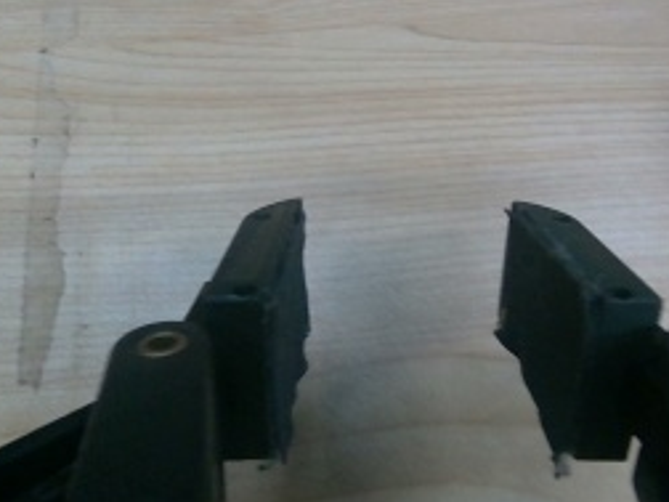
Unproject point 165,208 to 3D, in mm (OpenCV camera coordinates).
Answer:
(-41, -10, 140)

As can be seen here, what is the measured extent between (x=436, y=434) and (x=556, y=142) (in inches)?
3.30

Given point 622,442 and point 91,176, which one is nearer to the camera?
point 622,442

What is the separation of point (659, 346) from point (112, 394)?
0.214 feet

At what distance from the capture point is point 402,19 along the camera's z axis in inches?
6.66

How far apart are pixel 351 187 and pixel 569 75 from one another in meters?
0.07

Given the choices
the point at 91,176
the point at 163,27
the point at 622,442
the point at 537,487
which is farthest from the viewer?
the point at 163,27

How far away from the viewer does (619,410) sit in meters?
0.08

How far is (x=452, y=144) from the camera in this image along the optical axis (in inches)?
5.93

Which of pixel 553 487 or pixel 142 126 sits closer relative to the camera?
pixel 553 487

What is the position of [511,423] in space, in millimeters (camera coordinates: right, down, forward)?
(37, 36, 121)

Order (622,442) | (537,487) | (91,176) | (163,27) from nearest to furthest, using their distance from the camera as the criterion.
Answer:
1. (622,442)
2. (537,487)
3. (91,176)
4. (163,27)

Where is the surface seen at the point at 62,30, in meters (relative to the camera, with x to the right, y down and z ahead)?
(-0.077, -0.063, 0.164)

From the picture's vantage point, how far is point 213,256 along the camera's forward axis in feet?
0.44

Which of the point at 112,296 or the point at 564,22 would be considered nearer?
the point at 112,296

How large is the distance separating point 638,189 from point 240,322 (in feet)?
0.39

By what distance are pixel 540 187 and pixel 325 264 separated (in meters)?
0.06

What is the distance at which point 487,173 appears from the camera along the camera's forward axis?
0.15 metres

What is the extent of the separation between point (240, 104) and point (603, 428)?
0.12 metres

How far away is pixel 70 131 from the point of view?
0.489 feet

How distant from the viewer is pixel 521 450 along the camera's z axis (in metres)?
0.12

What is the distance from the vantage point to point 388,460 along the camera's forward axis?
11.7 cm

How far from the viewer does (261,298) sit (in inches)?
2.97
